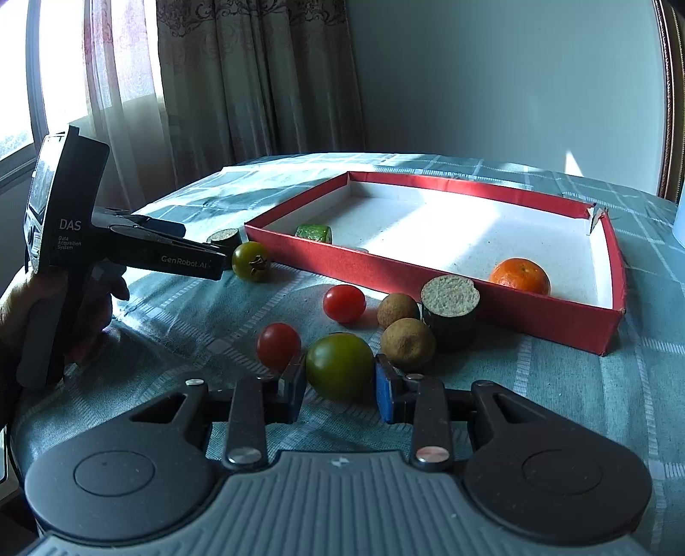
### Of the spot at (87, 326) and the spot at (423, 209), which one is farther from the camera?
My answer is the spot at (423, 209).

### At what distance from the camera does the spot at (551, 310) appear?
It's about 156 mm away.

### Let me know how far beyond the spot at (245, 260) the spot at (280, 124) sits along the viewing direction.
Around 796 mm, I think.

### Along the viewing direction, how far away is the spot at (335, 22)?
It's 1046 mm away.

### How far does the spot at (438, 329) sit from the spot at (551, 310)?
roughly 71 mm

### Compute the depth of the spot at (438, 329) in camera coordinates.
It's about 167 mm away.

